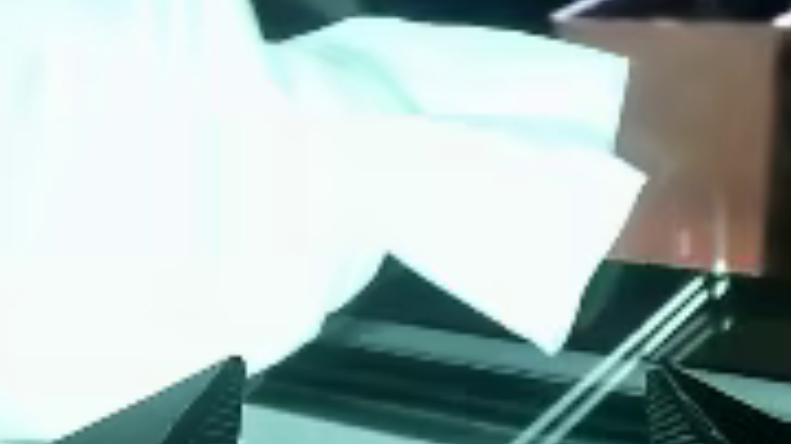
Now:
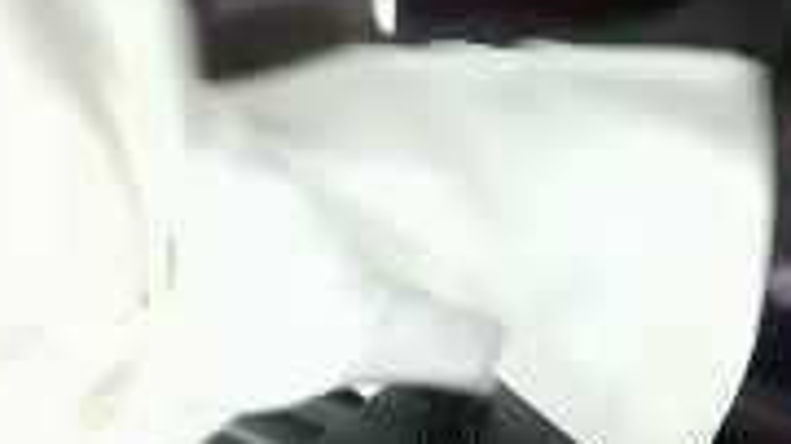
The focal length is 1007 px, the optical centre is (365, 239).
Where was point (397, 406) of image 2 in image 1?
on the gripper
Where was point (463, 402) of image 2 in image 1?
on the gripper
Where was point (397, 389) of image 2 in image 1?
on the gripper
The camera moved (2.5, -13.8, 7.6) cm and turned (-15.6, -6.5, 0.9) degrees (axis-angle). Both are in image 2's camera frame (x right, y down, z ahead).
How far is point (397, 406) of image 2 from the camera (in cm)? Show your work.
In image 1: it moves with the camera, so can't triangulate
Estimated depth: about 14.0 cm
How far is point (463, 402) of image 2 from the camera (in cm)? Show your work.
In image 1: it moves with the camera, so can't triangulate
Estimated depth: about 14.3 cm
